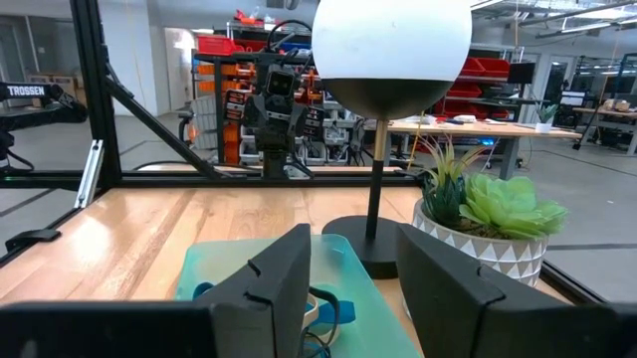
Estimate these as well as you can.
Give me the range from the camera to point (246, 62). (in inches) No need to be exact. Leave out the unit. 92
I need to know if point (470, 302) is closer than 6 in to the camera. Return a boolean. true
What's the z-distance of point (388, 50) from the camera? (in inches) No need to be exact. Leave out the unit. 14
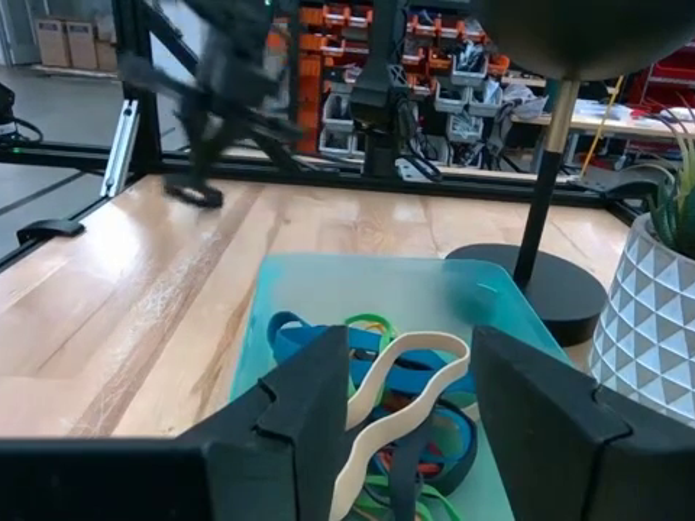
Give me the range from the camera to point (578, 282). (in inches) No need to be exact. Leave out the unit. 17
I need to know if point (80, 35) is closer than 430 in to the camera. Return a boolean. true
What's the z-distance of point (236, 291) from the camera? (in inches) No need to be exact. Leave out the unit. 17
